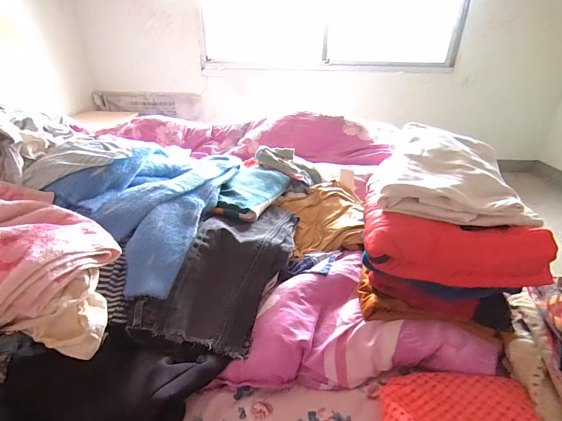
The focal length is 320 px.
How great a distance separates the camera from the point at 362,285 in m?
0.599

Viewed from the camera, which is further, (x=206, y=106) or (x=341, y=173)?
(x=206, y=106)

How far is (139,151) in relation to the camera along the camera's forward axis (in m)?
0.691

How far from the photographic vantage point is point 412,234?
43.7cm

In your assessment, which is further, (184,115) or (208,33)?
(184,115)

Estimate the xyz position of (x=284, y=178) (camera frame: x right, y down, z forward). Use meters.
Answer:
(0.008, -0.086, 0.870)

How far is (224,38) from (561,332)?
2.609m

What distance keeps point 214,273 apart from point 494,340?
1.536 ft

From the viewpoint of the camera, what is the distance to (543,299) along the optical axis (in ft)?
1.727

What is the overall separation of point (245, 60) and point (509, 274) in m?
2.524

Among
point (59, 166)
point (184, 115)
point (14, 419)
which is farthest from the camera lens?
point (184, 115)

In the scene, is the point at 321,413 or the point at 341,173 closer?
the point at 321,413

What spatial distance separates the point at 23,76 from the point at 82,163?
1813 millimetres

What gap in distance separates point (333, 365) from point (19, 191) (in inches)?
23.24

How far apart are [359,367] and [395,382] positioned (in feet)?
0.189

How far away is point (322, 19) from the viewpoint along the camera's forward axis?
7.877 ft

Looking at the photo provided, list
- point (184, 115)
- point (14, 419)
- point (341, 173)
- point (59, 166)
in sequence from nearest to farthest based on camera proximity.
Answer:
point (14, 419), point (59, 166), point (341, 173), point (184, 115)

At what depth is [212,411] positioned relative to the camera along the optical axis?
488 millimetres

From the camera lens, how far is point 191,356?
487 mm

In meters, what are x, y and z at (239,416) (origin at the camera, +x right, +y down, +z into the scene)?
(-0.061, 0.306, 0.480)

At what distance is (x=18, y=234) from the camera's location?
18.15 inches

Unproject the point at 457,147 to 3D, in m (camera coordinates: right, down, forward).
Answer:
(0.293, -0.104, 0.540)

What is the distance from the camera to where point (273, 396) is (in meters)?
0.503
